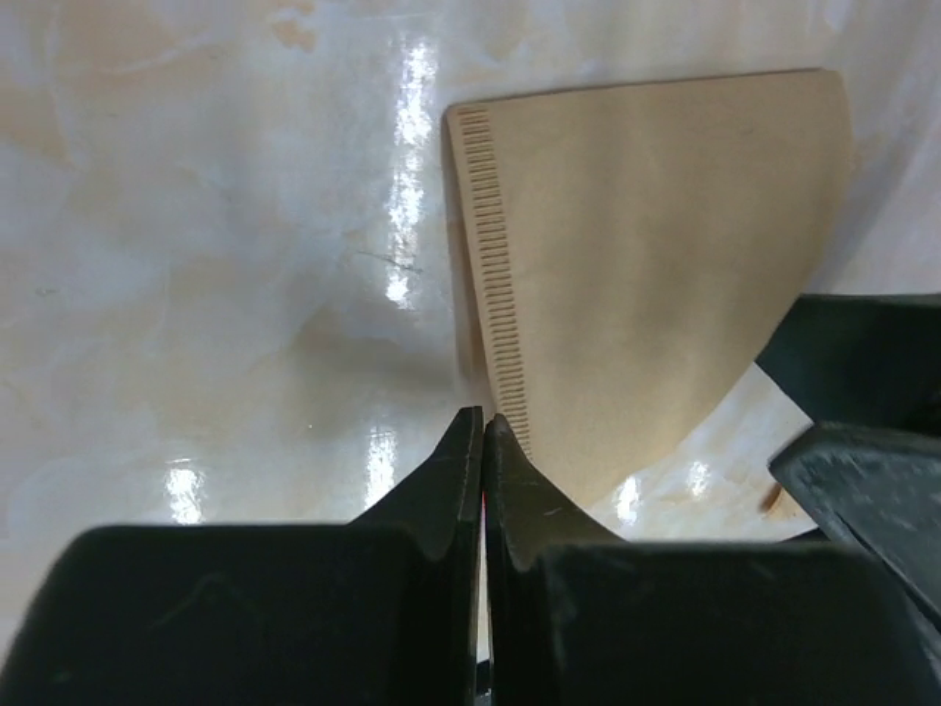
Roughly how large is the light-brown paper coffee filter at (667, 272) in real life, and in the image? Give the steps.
Physical size ≈ 9.4 cm
Opposite edges: (644, 86), (687, 432)
Size in pixels = √((687 - 644)² + (432 - 86)²) = 349 px
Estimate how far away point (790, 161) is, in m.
0.150
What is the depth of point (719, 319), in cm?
15.7
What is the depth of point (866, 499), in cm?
10.6
